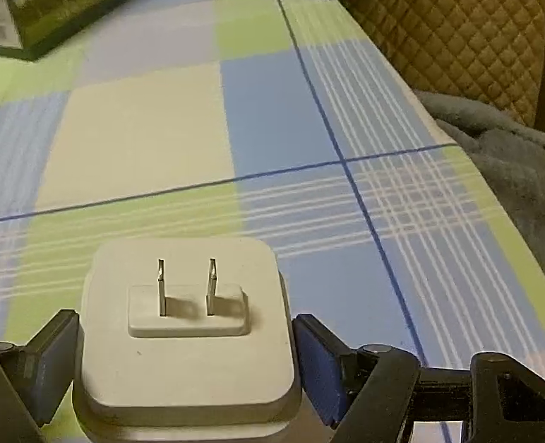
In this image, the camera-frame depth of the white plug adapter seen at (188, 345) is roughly 117 millimetres.
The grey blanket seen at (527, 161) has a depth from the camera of 685 millimetres.
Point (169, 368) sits 112 millimetres from the camera.
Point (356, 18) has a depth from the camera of 689 millimetres.
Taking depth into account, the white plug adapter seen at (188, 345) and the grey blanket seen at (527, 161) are 693 millimetres apart.
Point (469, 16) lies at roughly 724 millimetres from the camera.
